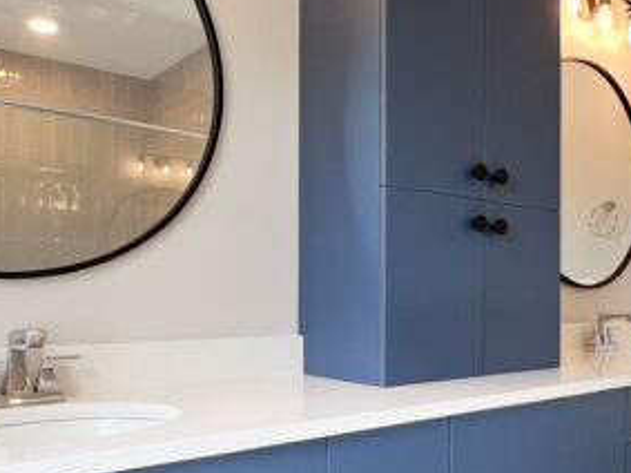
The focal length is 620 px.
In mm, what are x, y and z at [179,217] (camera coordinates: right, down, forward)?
(-325, -43, 1442)

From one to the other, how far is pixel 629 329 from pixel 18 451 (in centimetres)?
248

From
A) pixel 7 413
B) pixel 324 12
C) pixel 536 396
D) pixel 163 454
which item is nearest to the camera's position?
pixel 163 454

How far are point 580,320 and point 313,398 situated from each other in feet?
5.04

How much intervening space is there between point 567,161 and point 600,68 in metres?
0.49

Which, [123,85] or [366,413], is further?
[123,85]

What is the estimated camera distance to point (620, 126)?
105 inches

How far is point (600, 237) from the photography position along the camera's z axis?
2.51 m

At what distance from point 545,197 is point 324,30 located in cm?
78

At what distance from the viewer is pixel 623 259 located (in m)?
2.61

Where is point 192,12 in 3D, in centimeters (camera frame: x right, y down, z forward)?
(-30, -53, 148)

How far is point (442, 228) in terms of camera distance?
5.06 ft

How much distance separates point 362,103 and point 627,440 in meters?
1.09

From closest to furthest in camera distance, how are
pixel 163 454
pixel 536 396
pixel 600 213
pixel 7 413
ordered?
pixel 163 454
pixel 7 413
pixel 536 396
pixel 600 213

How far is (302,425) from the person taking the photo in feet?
3.18

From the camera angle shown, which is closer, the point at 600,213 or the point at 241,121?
the point at 241,121

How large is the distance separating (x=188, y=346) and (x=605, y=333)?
1.66 meters

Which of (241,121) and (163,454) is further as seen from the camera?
(241,121)

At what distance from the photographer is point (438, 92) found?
5.13ft

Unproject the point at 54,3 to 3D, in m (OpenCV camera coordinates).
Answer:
(-0.55, -0.49, 1.29)

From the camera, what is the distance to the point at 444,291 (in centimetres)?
154

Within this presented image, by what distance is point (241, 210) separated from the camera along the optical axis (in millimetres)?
1552

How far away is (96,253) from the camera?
1297 mm
